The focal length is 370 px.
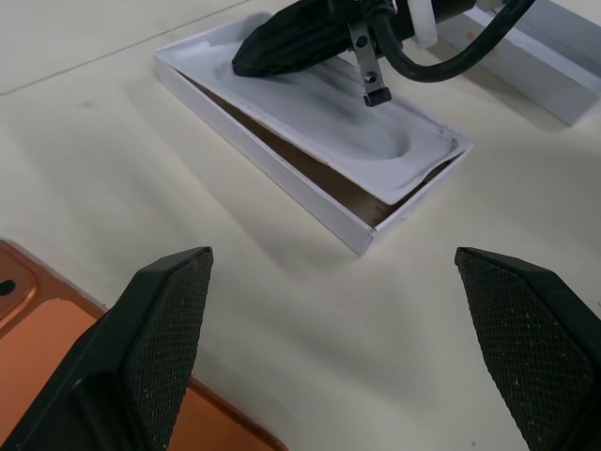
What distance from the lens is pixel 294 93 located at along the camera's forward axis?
0.231m

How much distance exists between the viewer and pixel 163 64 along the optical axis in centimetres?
23.5

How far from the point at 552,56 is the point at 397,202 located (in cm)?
22.9

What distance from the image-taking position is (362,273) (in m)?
0.175

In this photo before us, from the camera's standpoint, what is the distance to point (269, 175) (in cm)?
20.2

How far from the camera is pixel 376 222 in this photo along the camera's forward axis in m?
0.186

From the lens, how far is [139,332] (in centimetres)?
6.1

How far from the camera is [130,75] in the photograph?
9.67 inches

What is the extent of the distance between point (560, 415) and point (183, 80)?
0.233m

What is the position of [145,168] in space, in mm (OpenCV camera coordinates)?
(-85, -32, 202)

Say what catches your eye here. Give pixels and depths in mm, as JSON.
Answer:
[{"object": "white box", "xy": [273, 155], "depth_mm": 194}, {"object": "white insert", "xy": [329, 116], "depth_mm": 220}]

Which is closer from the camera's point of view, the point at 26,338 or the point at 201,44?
the point at 26,338

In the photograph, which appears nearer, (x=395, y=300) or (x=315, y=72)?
(x=395, y=300)

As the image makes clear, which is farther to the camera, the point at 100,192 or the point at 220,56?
the point at 220,56

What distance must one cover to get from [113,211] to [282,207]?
0.277ft

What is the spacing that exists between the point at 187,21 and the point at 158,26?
0.023 metres

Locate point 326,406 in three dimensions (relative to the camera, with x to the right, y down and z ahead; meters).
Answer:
(0.010, 0.068, 0.139)

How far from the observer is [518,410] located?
0.241ft
